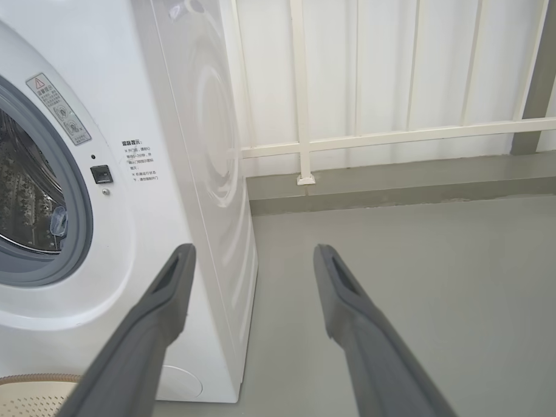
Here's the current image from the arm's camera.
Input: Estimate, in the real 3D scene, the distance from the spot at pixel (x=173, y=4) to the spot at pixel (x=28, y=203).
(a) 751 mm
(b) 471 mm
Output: (b) 471 mm
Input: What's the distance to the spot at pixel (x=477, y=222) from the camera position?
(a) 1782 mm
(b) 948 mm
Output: (b) 948 mm
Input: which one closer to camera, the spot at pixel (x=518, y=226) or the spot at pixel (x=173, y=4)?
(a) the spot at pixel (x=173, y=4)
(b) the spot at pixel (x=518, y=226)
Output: (a) the spot at pixel (x=173, y=4)
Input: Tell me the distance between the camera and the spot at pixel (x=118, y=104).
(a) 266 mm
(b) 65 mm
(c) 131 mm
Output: (a) 266 mm
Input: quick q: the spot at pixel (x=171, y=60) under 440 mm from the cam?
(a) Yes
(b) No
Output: (a) Yes
